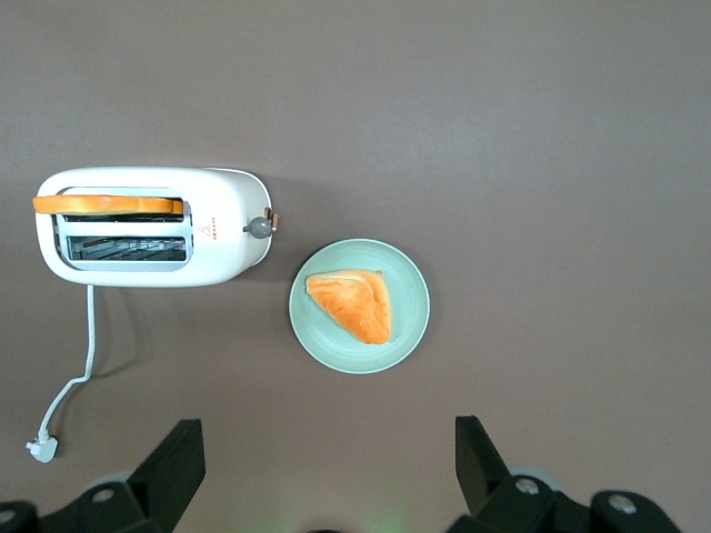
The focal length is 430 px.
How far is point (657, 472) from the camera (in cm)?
68.5
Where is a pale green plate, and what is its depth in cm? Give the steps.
Position in the image: (324, 339)
Edge pixels: (289, 306), (429, 306)
Apparent size = 429 - 289 = 140 px
True size ≈ 20.2 cm
Depth = focal length × true size / apparent size = 430 × 20.2 / 140 = 62.0 cm
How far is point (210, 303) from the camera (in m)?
0.63
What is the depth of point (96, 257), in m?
0.47
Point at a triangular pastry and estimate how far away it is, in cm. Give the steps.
Position in the image: (353, 297)
Edge pixels: (320, 307), (390, 307)
Apparent size = 390 - 320 = 70 px
True size ≈ 9.9 cm
Depth = focal length × true size / apparent size = 430 × 9.9 / 70 = 60.8 cm
